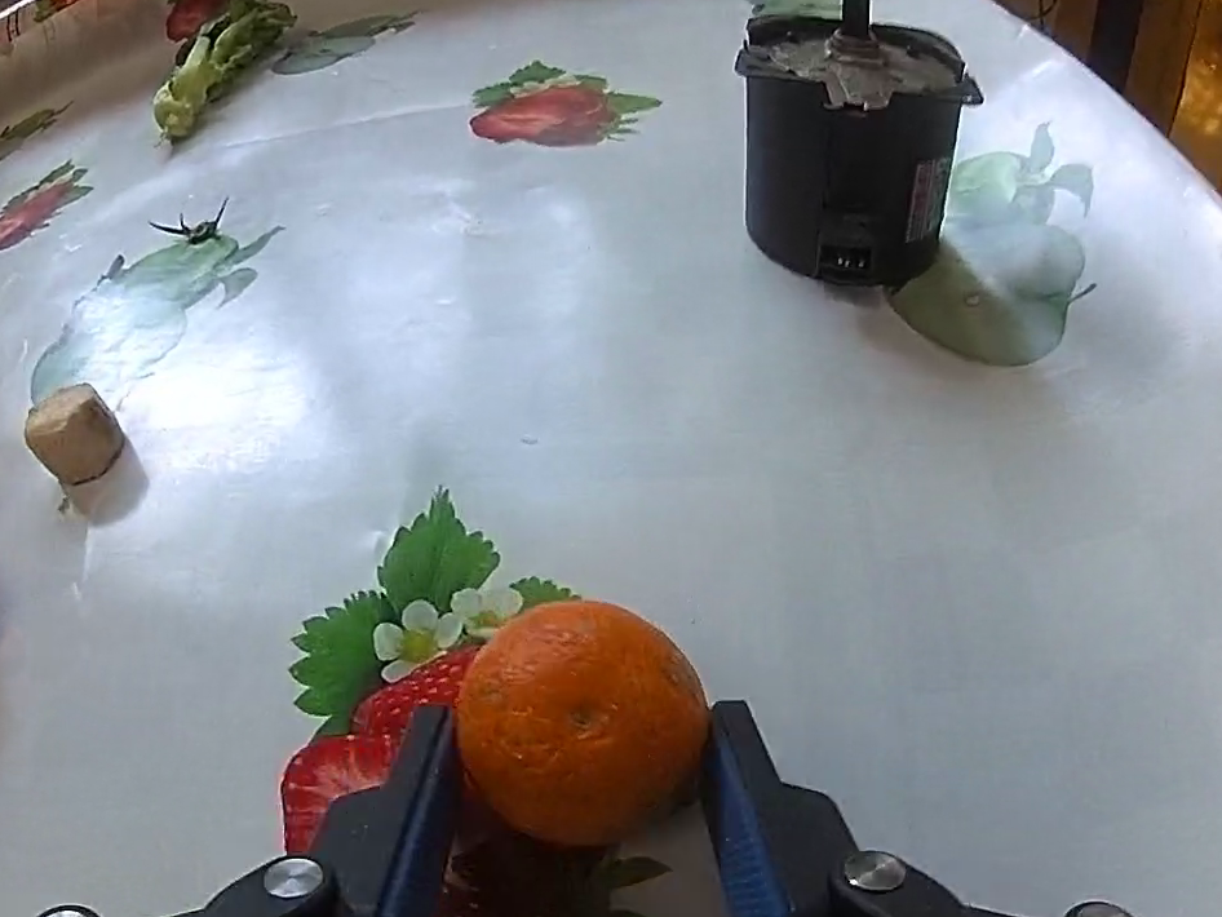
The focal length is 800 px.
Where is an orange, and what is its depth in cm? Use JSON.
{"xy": [580, 713], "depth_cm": 10.5}
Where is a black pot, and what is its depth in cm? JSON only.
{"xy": [846, 159], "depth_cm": 17.2}
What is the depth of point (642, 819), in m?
0.109
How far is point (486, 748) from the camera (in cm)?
10.8
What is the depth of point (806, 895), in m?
0.075
